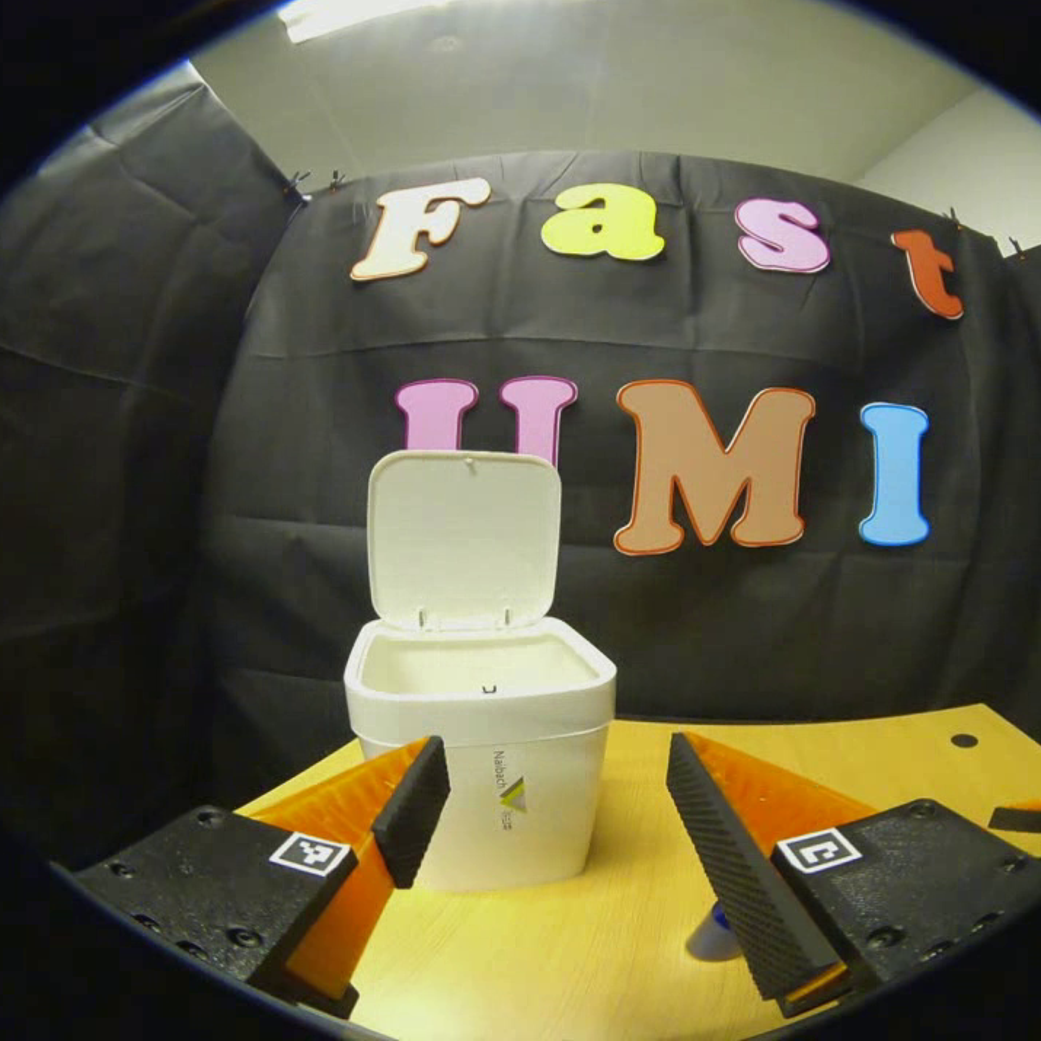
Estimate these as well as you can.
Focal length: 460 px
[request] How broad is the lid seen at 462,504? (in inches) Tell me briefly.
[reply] The lid seen at 462,504 has a width of 7.4in.
